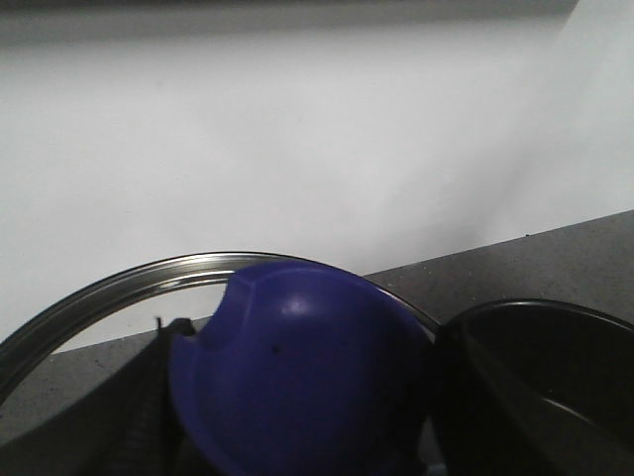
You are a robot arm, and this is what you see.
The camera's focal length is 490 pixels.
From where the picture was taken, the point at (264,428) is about 9.8 cm away.
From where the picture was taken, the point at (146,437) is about 8.0 cm away.
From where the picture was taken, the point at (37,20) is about 28.2 cm away.
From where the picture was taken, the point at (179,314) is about 45.3 cm away.
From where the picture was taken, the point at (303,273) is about 12.3 cm away.
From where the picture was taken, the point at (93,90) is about 31.4 cm away.
